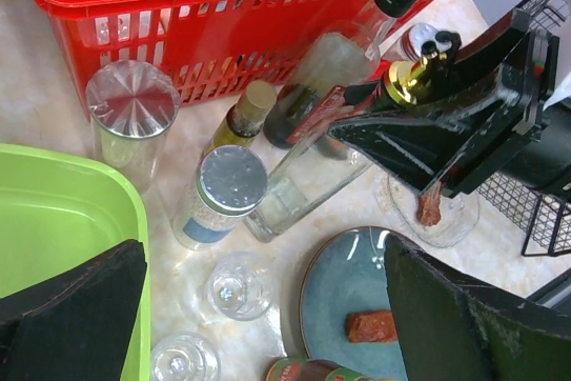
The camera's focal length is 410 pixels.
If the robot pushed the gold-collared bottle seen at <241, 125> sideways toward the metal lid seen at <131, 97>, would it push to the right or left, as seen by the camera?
left
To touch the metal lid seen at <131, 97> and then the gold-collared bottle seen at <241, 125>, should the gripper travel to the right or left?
right
